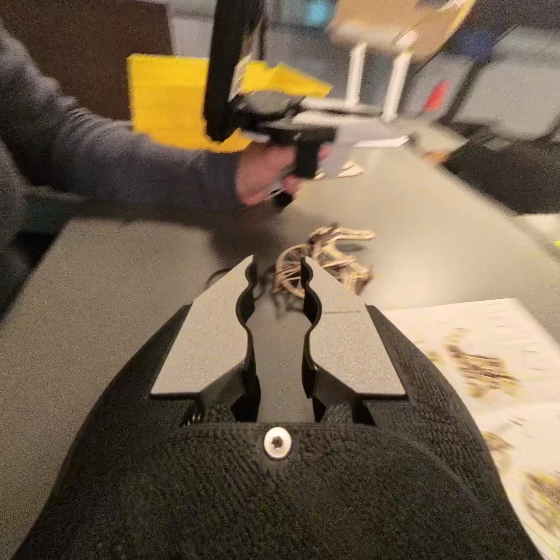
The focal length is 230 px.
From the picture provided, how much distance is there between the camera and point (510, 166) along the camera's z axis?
0.444m

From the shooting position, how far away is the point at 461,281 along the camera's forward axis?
0.820 feet

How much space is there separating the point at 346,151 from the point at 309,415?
23.7 centimetres

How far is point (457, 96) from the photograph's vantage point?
1.446m

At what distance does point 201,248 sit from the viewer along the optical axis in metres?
0.251

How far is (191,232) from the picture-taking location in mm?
267

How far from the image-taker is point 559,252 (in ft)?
0.988

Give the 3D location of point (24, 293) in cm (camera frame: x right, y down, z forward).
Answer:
(-21.4, 1.1, 19.7)

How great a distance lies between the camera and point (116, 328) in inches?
7.23

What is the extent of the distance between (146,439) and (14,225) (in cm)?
27.7

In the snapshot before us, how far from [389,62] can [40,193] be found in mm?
2789

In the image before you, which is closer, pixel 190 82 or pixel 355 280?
pixel 355 280

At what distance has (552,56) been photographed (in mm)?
2506

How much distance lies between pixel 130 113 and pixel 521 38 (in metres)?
3.911

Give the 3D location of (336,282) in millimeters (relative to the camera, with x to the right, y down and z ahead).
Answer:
(26, 1, 109)

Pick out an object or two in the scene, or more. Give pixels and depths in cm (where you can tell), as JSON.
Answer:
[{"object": "yellow bin", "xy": [169, 100], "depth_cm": 30.2}, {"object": "model", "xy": [327, 263]}, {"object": "grey sleeve", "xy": [121, 163], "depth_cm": 26.9}]

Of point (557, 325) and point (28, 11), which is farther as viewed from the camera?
point (28, 11)

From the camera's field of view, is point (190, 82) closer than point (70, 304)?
No
